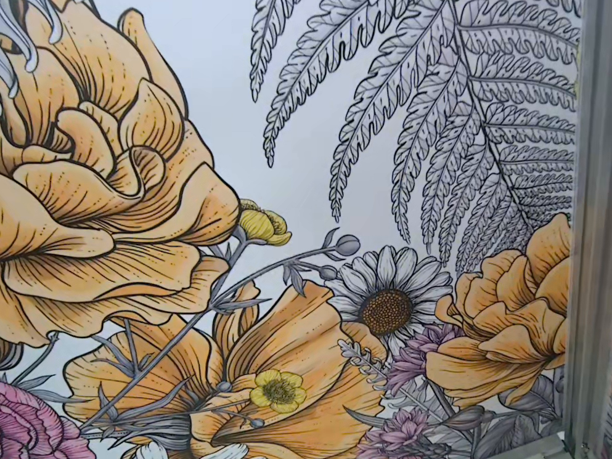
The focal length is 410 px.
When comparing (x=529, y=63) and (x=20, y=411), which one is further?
(x=20, y=411)

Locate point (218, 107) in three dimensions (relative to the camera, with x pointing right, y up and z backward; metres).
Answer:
(-0.056, 0.075, -0.313)

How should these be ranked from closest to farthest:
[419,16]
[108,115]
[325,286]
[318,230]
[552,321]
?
[419,16]
[108,115]
[318,230]
[325,286]
[552,321]

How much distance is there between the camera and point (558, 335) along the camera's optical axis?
431mm

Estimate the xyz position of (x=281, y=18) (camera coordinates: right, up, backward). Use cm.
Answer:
(-1.2, 12.3, -29.1)

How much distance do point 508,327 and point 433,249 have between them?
0.144 m

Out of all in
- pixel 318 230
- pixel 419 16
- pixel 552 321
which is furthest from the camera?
pixel 552 321

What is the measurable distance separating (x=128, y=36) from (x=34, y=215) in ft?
0.467

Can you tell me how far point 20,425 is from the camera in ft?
1.426

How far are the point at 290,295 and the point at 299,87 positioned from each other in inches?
6.56

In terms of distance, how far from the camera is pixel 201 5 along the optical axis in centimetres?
28.8

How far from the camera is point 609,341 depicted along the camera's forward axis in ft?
1.265

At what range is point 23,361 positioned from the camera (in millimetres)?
401

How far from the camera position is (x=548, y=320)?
0.419 meters

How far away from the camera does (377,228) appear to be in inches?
14.08

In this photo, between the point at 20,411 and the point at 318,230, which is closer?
the point at 318,230

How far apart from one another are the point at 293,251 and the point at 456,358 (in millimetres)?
227

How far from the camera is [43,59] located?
0.300 metres

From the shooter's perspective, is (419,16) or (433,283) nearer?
(419,16)

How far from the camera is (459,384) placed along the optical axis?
0.456 meters

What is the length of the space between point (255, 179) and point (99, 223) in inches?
4.74

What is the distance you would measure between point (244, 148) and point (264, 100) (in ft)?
0.117

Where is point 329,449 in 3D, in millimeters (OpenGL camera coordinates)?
(30, -258, -489)
